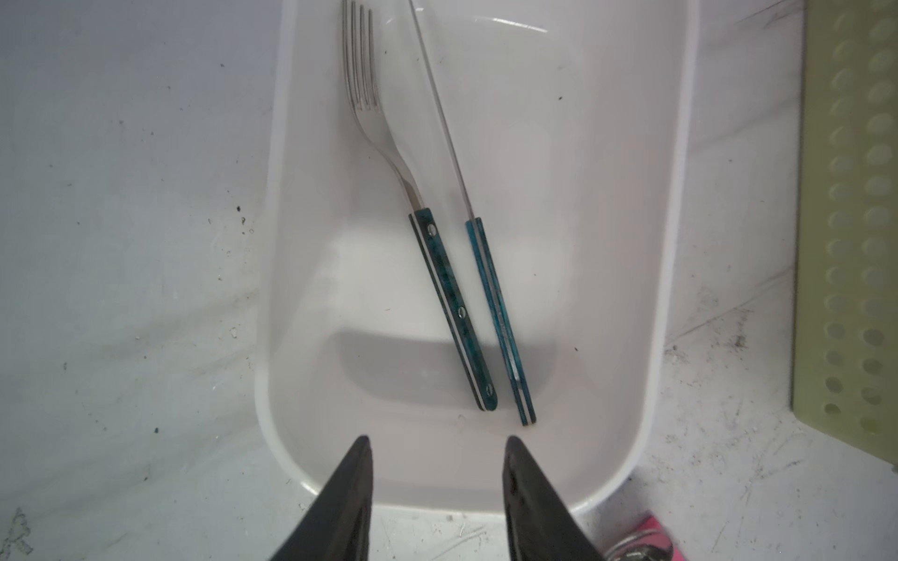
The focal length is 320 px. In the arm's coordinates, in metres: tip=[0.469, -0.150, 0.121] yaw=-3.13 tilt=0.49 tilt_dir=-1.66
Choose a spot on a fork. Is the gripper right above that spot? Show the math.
Fork: at (449, 296)
Spot straight below the gripper: (429, 371)
Error right in the picture ≈ 0.010 m
Error up in the picture ≈ 0.043 m
Picture right, in the arm's axes = (cos(yaw), sin(yaw)) = (cos(-3.13), sin(-3.13)) = (-1.000, -0.012)
Picture up, in the arm's axes = (-sin(yaw), cos(yaw)) = (0.012, -1.000)
Move = error right · picture right + error up · picture up = 0.010 · (-1.000, -0.012) + 0.043 · (0.012, -1.000) = (-0.009, -0.043) m
New position = tip + move = (0.469, -0.150) + (-0.009, -0.043) = (0.460, -0.193) m
Distance to move = √((-0.009)² + (-0.043)²) = 0.044 m
Lined up (within 0.02 m)? 0.044 ≥ 0.02, so no
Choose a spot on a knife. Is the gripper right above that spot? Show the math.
Knife: at (496, 300)
Spot straight below the gripper: (429, 371)
Error right in the picture ≈ 0.037 m
Error up in the picture ≈ 0.040 m
Picture right, in the arm's axes = (cos(yaw), sin(yaw)) = (cos(-3.13), sin(-3.13)) = (-1.000, -0.012)
Picture up, in the arm's axes = (-sin(yaw), cos(yaw)) = (0.012, -1.000)
Move = error right · picture right + error up · picture up = 0.037 · (-1.000, -0.012) + 0.040 · (0.012, -1.000) = (-0.037, -0.040) m
New position = tip + move = (0.469, -0.150) + (-0.037, -0.040) = (0.432, -0.190) m
Distance to move = √((-0.037)² + (-0.040)²) = 0.054 m
Lined up (within 0.02 m)? 0.054 ≥ 0.02, so no
